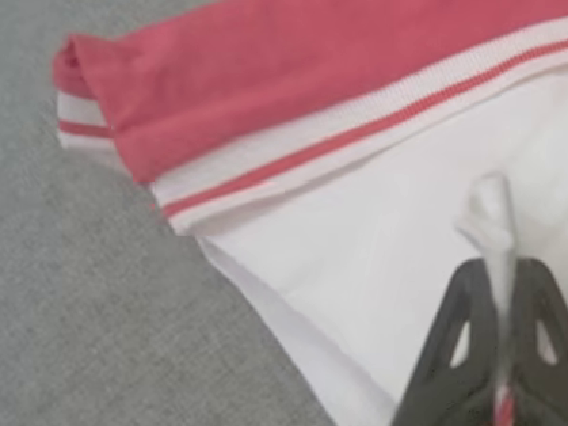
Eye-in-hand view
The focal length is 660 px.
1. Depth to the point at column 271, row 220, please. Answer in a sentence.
The camera's distance to the point at column 271, row 220 comes out to 17.0 cm.
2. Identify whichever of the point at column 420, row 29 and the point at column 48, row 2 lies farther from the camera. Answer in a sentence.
Seen from the camera, of the point at column 420, row 29 and the point at column 48, row 2 the further one is the point at column 48, row 2.
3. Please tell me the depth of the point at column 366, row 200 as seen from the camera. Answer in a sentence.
The camera is separated from the point at column 366, row 200 by 16.0 cm.
